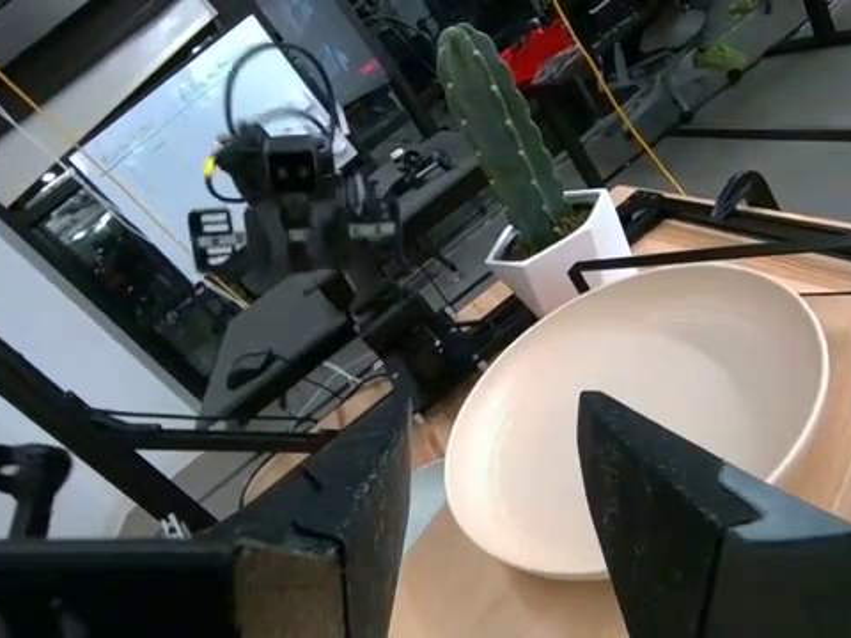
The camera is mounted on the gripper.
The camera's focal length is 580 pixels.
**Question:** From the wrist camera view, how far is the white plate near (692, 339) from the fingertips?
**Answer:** 8.8 inches

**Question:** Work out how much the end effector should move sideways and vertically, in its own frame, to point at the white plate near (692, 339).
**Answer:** right: 4.7 inches, down: 2.3 inches

